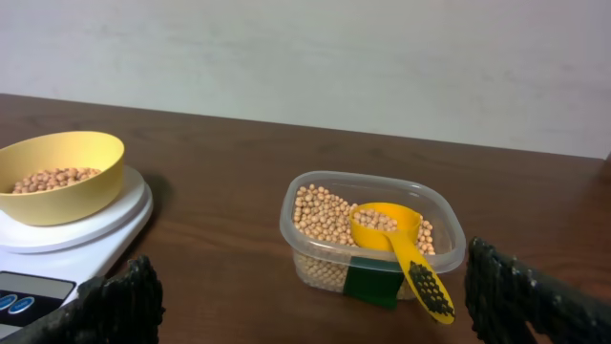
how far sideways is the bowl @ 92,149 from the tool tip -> Left 9.3 inches
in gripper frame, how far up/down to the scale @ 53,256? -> Down 4.4 inches
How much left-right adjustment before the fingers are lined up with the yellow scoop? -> Right 2.9 inches
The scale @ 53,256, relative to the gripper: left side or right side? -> Left
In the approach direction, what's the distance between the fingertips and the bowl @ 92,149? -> Approximately 9.8 inches
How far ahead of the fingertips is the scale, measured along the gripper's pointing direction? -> Approximately 5.6 inches
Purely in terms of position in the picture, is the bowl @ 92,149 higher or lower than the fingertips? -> Higher
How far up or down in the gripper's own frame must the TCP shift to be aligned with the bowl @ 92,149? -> Down 2.0 inches
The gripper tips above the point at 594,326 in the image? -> Yes
